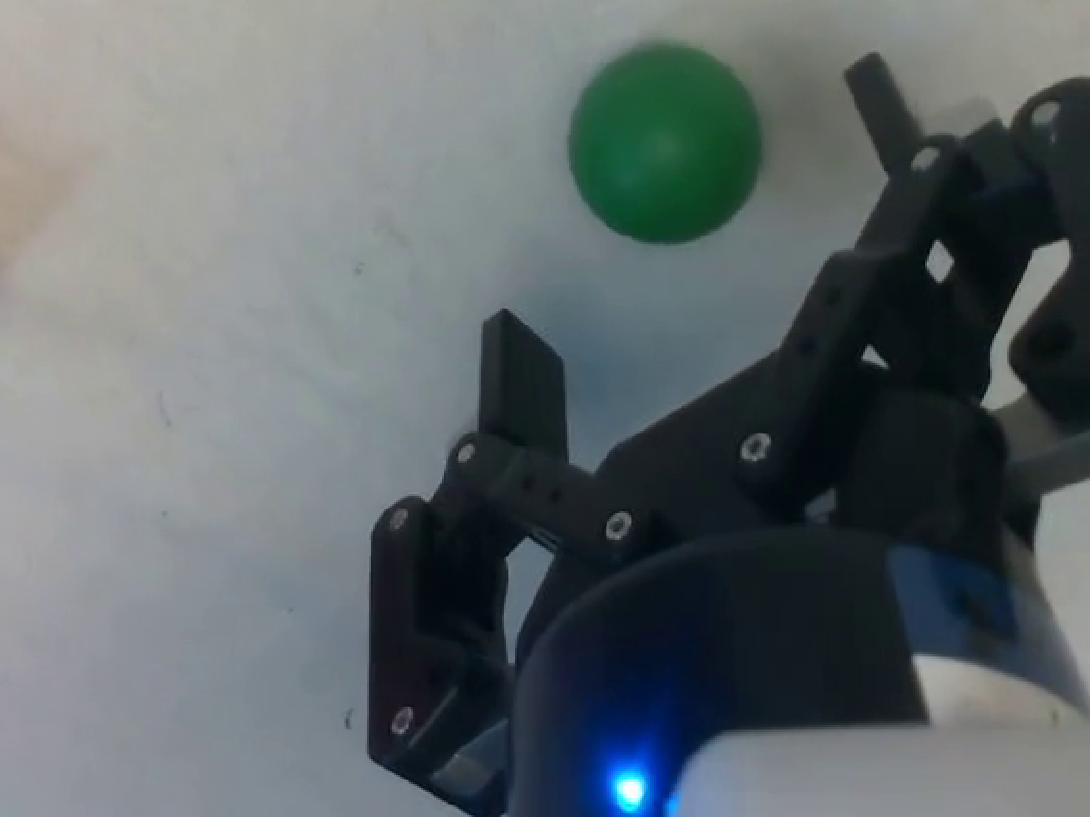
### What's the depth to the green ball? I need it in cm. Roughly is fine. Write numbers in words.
twenty-five centimetres

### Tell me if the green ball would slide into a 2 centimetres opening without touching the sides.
no

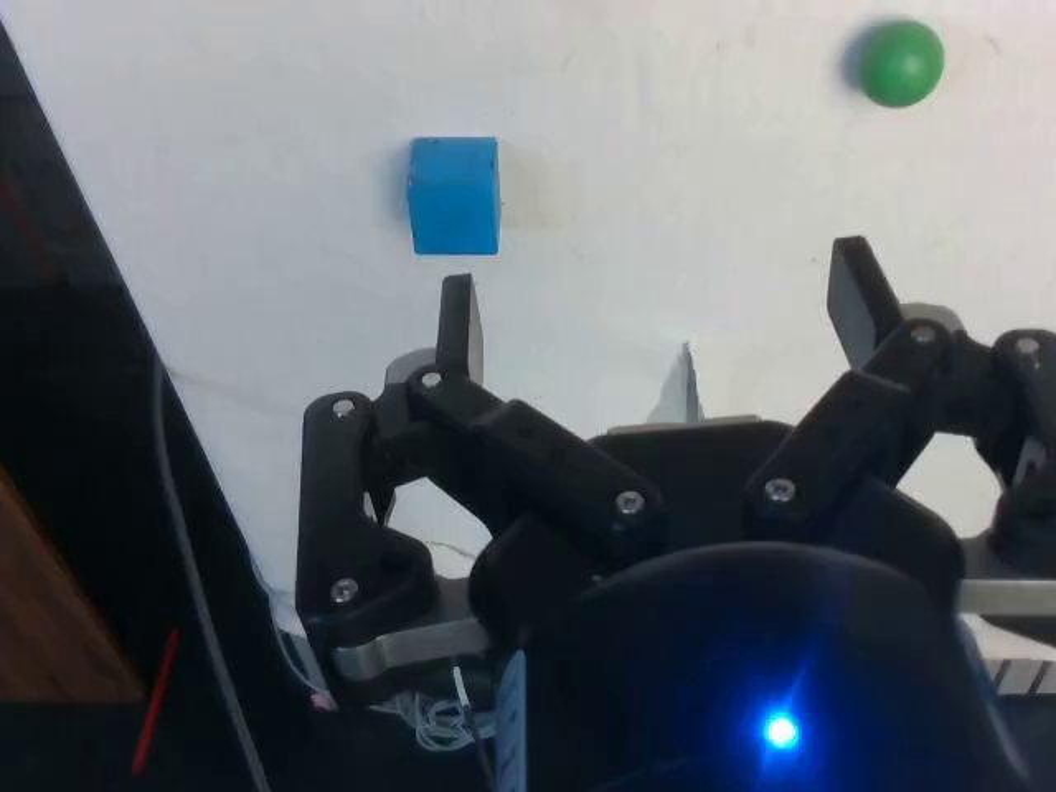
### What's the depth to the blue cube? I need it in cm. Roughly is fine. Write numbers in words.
fifty-six centimetres

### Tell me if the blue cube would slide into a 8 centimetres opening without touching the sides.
yes

